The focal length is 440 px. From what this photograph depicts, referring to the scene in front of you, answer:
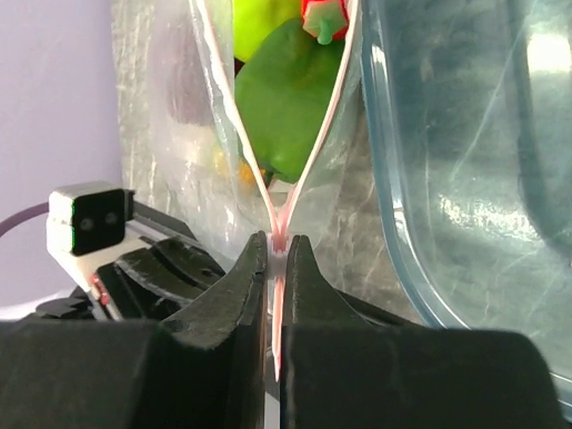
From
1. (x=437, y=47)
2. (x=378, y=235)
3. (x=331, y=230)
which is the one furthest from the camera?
(x=331, y=230)

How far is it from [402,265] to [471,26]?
160 mm

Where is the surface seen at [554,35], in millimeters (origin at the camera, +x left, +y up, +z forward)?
(-135, 90, 209)

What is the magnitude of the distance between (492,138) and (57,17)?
67.8cm

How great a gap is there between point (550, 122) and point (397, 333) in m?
0.23

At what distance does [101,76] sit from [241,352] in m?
0.75

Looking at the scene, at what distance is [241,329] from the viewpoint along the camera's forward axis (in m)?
0.07

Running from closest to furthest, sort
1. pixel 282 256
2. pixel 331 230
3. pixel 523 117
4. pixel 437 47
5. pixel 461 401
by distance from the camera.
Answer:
pixel 461 401, pixel 282 256, pixel 523 117, pixel 437 47, pixel 331 230

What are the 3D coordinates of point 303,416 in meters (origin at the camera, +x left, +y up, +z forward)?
(-0.001, -0.014, 0.031)

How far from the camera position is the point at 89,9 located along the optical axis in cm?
68.1

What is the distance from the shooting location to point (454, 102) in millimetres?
256

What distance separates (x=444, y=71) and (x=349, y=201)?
120mm

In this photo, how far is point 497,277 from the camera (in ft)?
0.84

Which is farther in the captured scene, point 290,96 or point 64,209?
point 64,209

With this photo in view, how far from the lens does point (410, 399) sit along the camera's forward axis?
3.1 cm

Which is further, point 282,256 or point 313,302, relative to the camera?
point 282,256

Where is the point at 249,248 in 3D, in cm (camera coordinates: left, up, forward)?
(1.1, -1.0, 12.9)

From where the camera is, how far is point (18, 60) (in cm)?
63.9

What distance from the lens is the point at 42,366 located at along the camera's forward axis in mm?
33

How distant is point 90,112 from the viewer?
0.71 metres

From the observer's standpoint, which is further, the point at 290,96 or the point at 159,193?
the point at 159,193

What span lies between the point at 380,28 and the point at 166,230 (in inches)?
16.93

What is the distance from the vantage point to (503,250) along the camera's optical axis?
0.25 metres
